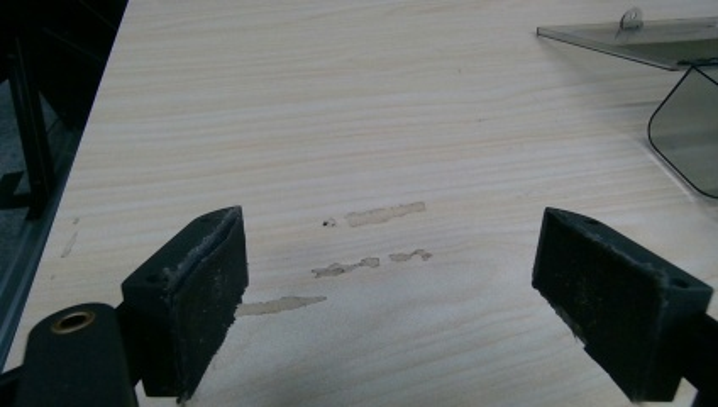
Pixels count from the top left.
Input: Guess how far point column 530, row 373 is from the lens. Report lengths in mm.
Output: 137 mm
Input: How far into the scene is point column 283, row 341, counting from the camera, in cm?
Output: 14.1 cm
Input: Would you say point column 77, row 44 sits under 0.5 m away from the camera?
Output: No
